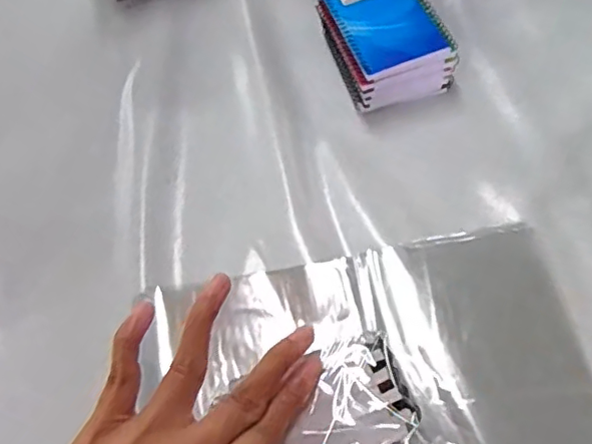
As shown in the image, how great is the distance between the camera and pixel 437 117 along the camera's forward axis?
535 millimetres

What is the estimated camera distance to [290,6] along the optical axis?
0.651 meters

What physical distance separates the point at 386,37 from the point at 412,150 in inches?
4.31

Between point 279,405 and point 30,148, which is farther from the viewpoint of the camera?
point 30,148

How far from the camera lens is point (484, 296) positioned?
0.437 meters

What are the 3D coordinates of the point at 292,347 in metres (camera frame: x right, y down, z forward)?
(0.000, 0.062, 0.290)

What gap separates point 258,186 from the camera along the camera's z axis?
521 mm

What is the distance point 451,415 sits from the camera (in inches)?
15.71

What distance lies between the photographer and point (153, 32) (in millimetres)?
656

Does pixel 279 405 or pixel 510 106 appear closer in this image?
pixel 279 405

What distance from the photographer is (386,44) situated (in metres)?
0.521

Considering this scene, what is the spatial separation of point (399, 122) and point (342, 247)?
0.147 meters

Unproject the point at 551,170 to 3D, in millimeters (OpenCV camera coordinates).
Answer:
(223, -45, 482)

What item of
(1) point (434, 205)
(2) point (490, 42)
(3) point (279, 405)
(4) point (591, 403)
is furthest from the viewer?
(2) point (490, 42)

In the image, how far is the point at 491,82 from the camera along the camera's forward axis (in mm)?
548

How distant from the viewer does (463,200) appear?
0.476m

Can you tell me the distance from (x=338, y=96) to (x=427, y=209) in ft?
0.534

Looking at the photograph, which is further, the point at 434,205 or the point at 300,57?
the point at 300,57

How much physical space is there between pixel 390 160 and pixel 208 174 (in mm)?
163

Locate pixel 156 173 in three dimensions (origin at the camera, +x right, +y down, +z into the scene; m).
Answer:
(-0.129, -0.047, 0.553)

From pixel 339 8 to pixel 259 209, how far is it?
21.7 cm

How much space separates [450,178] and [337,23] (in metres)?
0.190

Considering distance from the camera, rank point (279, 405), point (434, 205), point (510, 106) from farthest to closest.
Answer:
1. point (510, 106)
2. point (434, 205)
3. point (279, 405)
